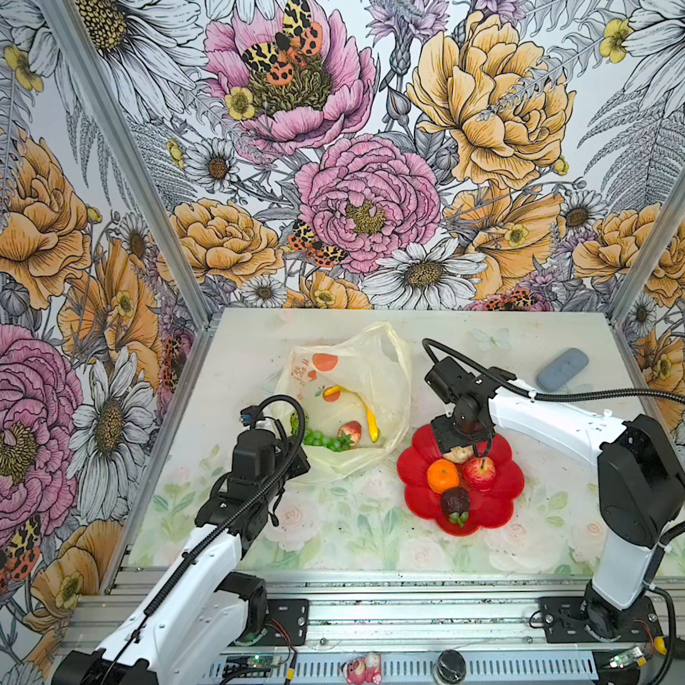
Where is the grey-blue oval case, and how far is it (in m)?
(555, 374), 1.069 m
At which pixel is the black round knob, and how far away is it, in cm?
(451, 667), 62.8 cm
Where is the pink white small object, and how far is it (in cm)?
(368, 669), 68.6 cm
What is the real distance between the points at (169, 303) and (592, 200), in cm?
106.1
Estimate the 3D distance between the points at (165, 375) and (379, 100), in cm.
80.8
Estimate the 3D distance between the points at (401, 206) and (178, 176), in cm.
50.0
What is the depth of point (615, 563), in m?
0.596
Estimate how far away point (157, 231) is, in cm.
102.1
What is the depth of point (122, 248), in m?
0.911
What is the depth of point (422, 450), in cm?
95.1
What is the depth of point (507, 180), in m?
0.974
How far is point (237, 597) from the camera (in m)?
0.640
